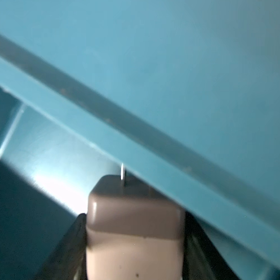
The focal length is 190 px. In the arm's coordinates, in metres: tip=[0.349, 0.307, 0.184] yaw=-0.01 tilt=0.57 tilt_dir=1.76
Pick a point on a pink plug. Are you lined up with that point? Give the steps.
Pink plug: pixel (133, 241)
Spot straight below the gripper: (135, 221)
Gap right in the picture ≈ 0.003 m
Gap up in the picture ≈ 0.004 m
Picture right, in the arm's axes = (cos(yaw), sin(yaw)) = (cos(-0.01), sin(-0.01)) = (1.000, -0.010)
Picture up, in the arm's axes = (-sin(yaw), cos(yaw)) = (0.010, 1.000)
Move = gap right × picture right + gap up × picture up = 0.003 × (1.000, -0.010) + 0.004 × (0.010, 1.000) = (0.003, 0.004) m
Goal = tip + move = (0.349, 0.307) + (0.003, 0.004) = (0.352, 0.311) m
Distance to move = √(0.003² + 0.004²) = 0.005 m
Lined up (within 0.02 m)? 0.005 < 0.02, so yes
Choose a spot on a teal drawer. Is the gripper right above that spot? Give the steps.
Teal drawer: pixel (190, 34)
Spot straight below the gripper: (135, 221)
Gap right in the picture ≈ 0.020 m
Gap up in the picture ≈ 0.065 m
Picture right, in the arm's axes = (cos(yaw), sin(yaw)) = (cos(-0.01), sin(-0.01)) = (1.000, -0.010)
Picture up, in the arm's axes = (-sin(yaw), cos(yaw)) = (0.010, 1.000)
Move = gap right × picture right + gap up × picture up = 0.020 × (1.000, -0.010) + 0.065 × (0.010, 1.000) = (0.021, 0.065) m
Goal = tip + move = (0.349, 0.307) + (0.021, 0.065) = (0.370, 0.372) m
Distance to move = √(0.021² + 0.065²) = 0.068 m
Lined up (within 0.02 m)? 0.068 ≥ 0.02, so no
